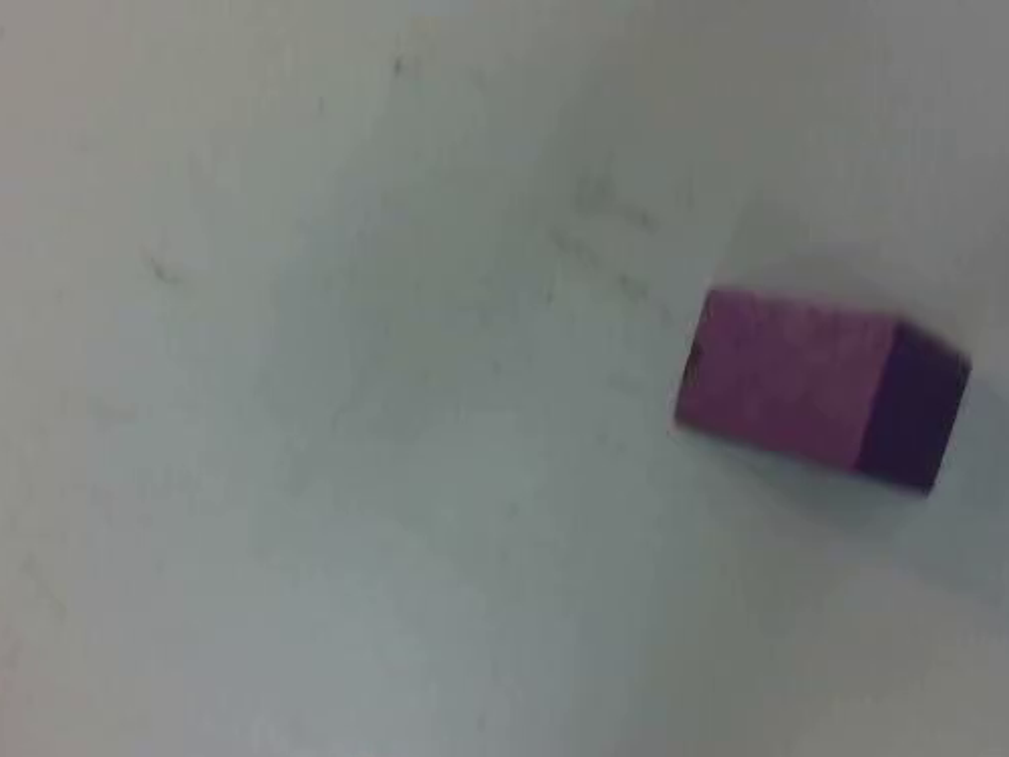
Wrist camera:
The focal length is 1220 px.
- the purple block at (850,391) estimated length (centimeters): 6
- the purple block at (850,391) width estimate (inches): 1
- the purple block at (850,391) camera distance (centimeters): 24
